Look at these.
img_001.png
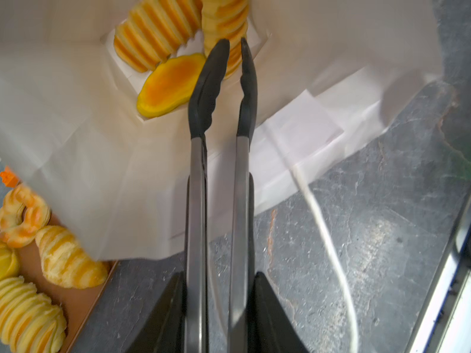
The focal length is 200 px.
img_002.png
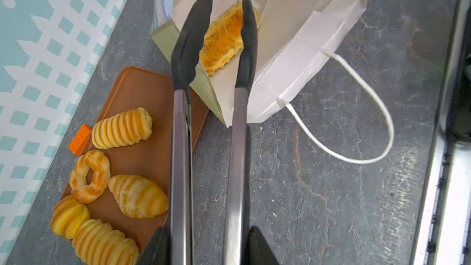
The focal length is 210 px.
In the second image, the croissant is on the left.
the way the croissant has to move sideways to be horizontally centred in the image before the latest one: right.
